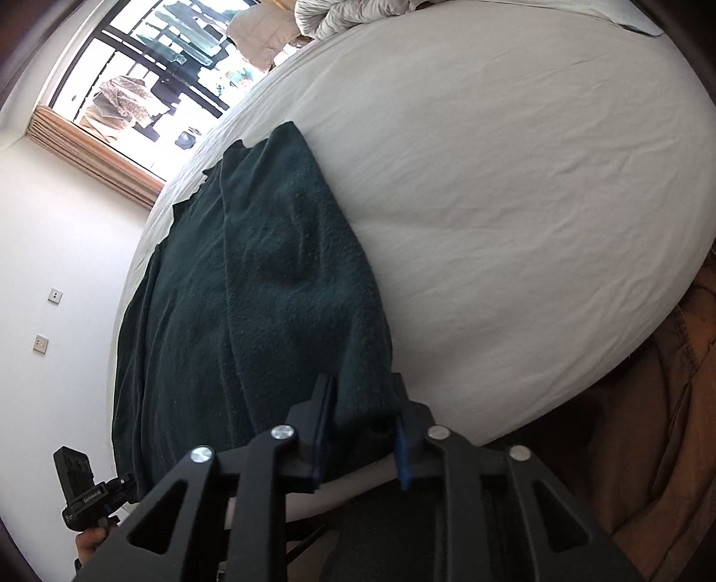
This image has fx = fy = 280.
From this vantage point, how far off is the spot at (483, 398)? Roughly is fine.
Answer:
The spot at (483, 398) lies at roughly 9 centimetres from the camera.
Am I right that the spot at (129, 248) is closer to the camera than the spot at (401, 435), or not? (Y/N)
Answer:
N.
distance camera the spot at (263, 211)
Roughly is fine.
Answer:
The distance between the lens and the spot at (263, 211) is 22 centimetres.
Does the spot at (427, 443) lie beyond 18 centimetres of the camera? (Y/N)
Answer:
N.
Is distance camera to the spot at (441, 113) smaller than 26 centimetres? (Y/N)
Answer:
Y.
